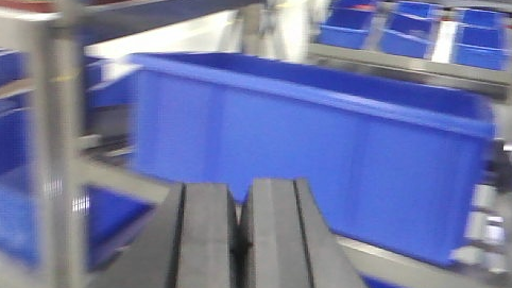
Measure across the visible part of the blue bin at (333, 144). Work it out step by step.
Real size ≈ 44.1 cm
Edges: (138, 89), (475, 184)
Size in pixels = √((475 − 138)² + (184 − 89)²) = 350 px
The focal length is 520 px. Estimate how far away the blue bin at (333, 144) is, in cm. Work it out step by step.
Depth = focal length × real size / size in pixels = 520 × 44.1 / 350 = 65.5 cm
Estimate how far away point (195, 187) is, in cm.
11.0
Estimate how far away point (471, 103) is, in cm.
78.7
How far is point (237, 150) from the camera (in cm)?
68.1
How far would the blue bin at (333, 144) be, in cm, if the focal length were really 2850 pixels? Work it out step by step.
Depth = focal length × real size / size in pixels = 2850 × 44.1 / 350 = 359.1 cm
